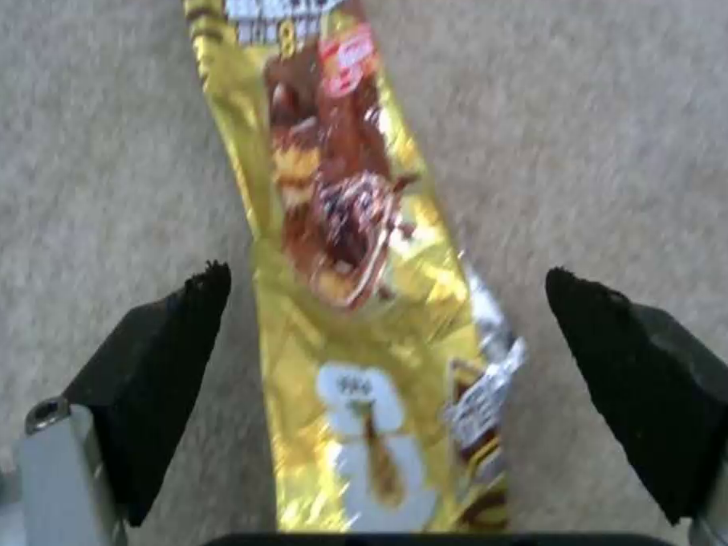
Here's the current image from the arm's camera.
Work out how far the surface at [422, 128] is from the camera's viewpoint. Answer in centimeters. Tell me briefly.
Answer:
Close to 14.9 centimeters.
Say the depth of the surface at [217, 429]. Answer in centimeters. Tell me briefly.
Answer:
Roughly 12.4 centimeters from the viewpoint.
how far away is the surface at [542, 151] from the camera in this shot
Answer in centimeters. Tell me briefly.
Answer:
Around 15.3 centimeters.
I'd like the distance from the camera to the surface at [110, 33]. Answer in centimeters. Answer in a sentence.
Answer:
It's 14.6 centimeters away.
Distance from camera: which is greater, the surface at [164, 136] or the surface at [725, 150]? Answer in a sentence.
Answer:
It would be the surface at [725, 150].
